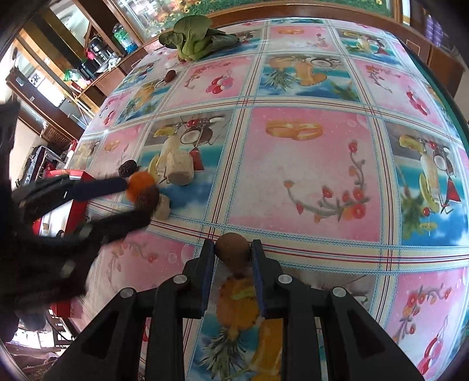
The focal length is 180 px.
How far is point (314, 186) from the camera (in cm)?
13.1
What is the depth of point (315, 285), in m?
0.105
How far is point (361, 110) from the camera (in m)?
0.139
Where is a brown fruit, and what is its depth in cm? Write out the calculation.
Pixel: (232, 246)
Endpoints: (219, 236), (247, 264)
Span in the image = √((247 - 219)² + (264 - 236)²) = 40 px
True span ≈ 2.7 cm
Distance from the camera = focal length · true span / span in the image = 180 · 2.7 / 40 = 12.2 cm
